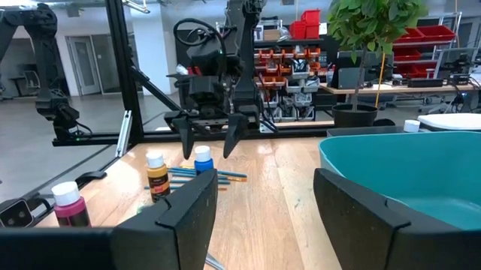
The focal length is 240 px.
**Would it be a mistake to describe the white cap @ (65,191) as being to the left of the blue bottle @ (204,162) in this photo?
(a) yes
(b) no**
b

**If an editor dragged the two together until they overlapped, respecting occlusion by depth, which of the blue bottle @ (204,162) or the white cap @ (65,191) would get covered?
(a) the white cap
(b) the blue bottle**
b

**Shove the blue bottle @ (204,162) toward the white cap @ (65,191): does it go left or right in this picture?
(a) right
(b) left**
b

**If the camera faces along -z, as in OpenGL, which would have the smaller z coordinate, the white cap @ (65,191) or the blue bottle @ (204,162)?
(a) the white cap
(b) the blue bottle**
b

